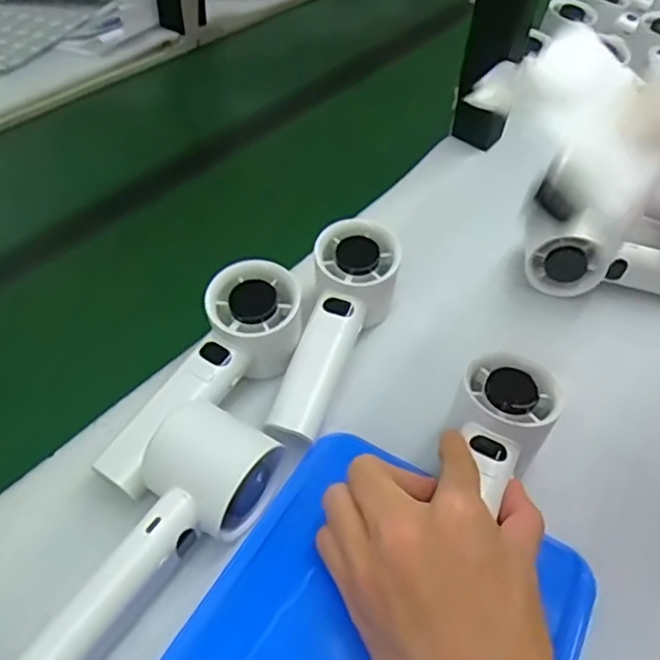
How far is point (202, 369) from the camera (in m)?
0.37
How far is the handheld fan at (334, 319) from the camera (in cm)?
42.4
